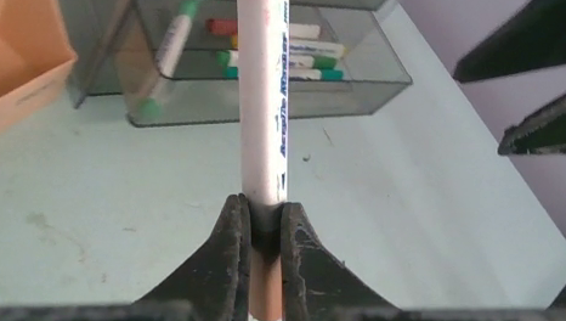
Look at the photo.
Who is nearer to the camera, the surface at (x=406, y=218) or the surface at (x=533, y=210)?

surface at (x=406, y=218)

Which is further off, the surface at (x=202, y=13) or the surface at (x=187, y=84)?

surface at (x=202, y=13)

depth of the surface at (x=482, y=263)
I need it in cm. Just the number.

55.0

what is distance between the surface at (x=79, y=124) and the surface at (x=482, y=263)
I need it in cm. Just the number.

42.1

